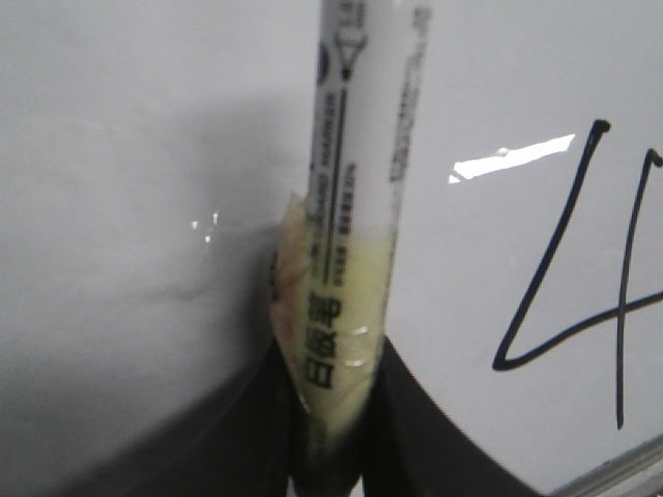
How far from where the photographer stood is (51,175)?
0.11 meters

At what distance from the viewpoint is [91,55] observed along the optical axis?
108 mm

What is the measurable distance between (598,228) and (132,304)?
147mm

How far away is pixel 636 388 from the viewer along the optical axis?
19.2cm

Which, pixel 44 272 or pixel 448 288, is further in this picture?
pixel 448 288

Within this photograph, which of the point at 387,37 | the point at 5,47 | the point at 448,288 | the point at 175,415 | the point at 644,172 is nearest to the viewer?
the point at 387,37

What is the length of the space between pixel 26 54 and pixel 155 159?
0.03m

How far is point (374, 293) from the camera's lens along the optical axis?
9.6 cm

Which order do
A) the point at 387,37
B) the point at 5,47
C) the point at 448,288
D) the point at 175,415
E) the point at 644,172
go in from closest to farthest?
the point at 387,37, the point at 5,47, the point at 175,415, the point at 448,288, the point at 644,172

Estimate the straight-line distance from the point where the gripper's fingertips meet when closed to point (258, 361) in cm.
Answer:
2.4

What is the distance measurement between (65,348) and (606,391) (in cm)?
17.7

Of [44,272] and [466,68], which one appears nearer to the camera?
[44,272]

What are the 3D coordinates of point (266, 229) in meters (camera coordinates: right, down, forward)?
(-0.016, 0.000, 0.128)

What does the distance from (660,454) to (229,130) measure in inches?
7.79

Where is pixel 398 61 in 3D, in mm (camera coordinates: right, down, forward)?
(10, -25, 78)

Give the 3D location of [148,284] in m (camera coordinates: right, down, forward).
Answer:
(-0.043, 0.013, 0.119)

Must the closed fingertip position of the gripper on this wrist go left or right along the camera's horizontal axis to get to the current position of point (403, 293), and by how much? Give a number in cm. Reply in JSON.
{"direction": "right", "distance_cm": 2.1}

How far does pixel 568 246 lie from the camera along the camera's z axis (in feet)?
0.56

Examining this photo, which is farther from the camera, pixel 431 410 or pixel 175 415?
pixel 175 415

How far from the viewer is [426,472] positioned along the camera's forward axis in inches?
2.60

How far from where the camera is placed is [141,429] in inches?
4.84

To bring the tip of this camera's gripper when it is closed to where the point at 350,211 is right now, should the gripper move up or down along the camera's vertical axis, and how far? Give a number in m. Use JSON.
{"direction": "up", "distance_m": 0.036}

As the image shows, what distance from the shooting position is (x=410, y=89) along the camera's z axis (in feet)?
0.27

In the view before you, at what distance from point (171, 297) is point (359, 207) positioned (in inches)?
2.30

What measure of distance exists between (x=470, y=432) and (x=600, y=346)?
0.191 feet

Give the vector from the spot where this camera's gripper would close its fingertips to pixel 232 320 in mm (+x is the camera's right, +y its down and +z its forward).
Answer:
(-24, -10, 11)

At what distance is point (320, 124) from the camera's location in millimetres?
85
